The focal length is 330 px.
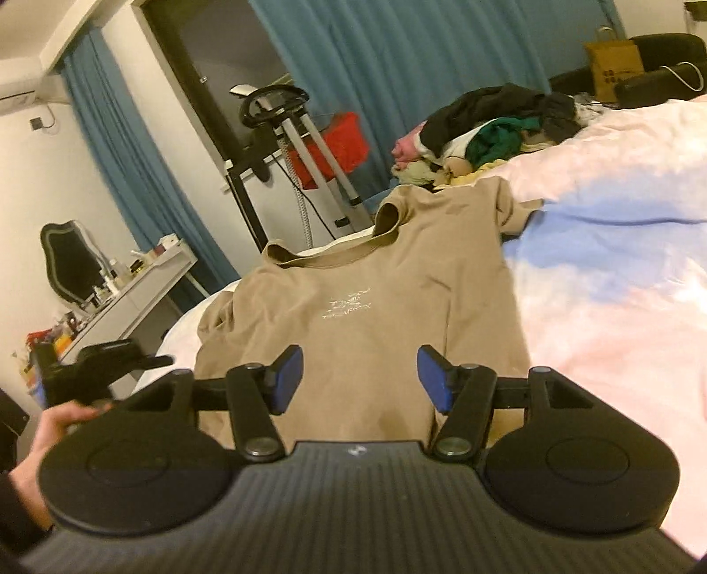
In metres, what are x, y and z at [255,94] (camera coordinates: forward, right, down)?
(0.901, -0.332, -0.578)

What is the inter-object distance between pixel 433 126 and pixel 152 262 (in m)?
1.530

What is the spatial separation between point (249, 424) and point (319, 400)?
0.700ft

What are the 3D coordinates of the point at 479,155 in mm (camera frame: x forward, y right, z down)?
(996, 399, -400)

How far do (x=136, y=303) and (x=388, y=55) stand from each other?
1580mm

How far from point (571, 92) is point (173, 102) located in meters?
2.083

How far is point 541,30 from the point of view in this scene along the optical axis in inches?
41.41

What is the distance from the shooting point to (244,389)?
0.082 metres

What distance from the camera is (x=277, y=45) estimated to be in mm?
1160

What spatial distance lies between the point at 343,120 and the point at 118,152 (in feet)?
4.822

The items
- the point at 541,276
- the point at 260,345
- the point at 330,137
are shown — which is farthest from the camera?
the point at 330,137

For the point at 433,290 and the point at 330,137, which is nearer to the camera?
the point at 433,290

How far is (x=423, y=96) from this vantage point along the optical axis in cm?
131.2

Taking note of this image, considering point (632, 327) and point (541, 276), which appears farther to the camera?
point (541, 276)

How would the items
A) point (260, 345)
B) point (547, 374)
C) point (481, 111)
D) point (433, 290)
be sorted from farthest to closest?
point (481, 111) > point (260, 345) > point (433, 290) > point (547, 374)

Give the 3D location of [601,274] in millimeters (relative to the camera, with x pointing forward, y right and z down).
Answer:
(233, 213, 0)

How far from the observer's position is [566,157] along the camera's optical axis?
0.407m

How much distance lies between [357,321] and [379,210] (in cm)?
19.4

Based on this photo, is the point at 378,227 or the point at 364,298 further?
the point at 378,227

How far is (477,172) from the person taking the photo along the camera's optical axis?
3.273 feet

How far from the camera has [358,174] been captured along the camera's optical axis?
139.7cm

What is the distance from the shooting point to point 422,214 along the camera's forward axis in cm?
46.2

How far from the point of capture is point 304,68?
1247 mm
